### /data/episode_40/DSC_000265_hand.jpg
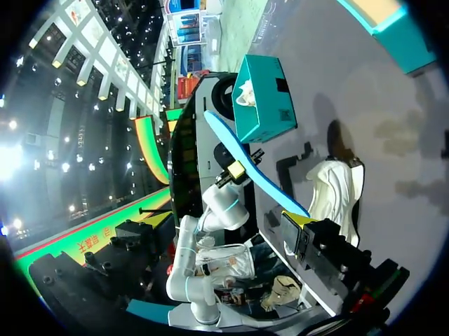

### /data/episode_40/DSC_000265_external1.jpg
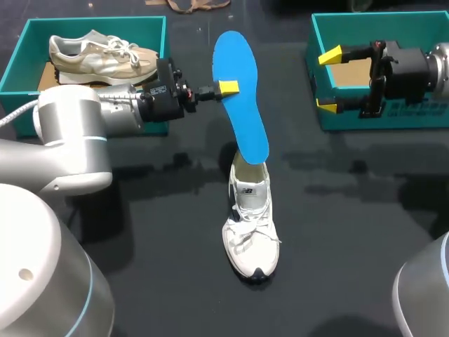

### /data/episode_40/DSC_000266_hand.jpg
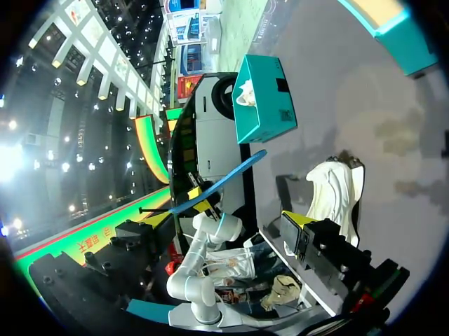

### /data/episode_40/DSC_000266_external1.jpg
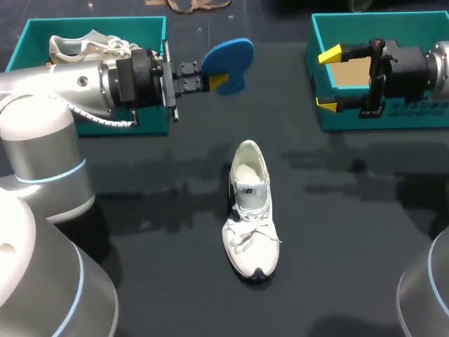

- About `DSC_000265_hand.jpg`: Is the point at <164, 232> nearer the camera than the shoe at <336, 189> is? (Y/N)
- Y
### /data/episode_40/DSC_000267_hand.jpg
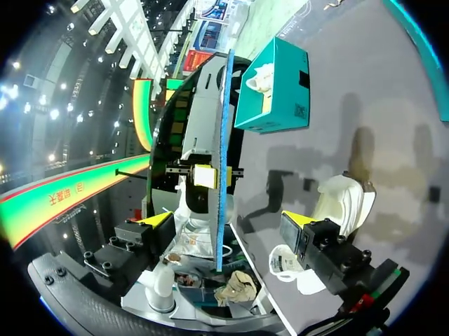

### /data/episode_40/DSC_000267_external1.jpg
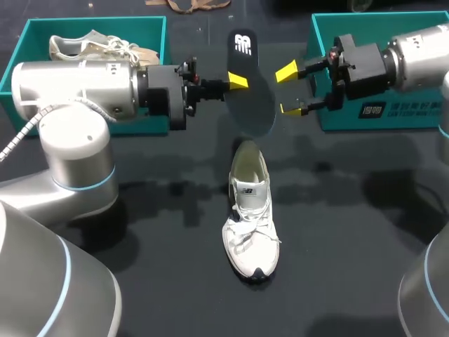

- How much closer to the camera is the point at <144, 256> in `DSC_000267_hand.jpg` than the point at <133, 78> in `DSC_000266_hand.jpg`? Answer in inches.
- 214.9 inches
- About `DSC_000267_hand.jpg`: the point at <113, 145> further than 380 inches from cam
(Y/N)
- N
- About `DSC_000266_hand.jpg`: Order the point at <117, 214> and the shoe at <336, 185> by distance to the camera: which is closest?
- The shoe at <336, 185>
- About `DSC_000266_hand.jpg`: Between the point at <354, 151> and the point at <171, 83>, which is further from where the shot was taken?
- The point at <171, 83>
